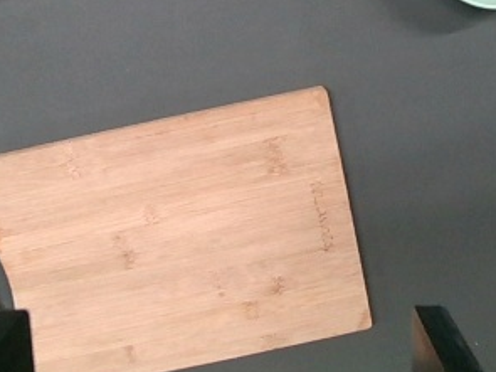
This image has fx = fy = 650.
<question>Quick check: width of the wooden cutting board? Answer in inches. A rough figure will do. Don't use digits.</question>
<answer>thirteen inches</answer>
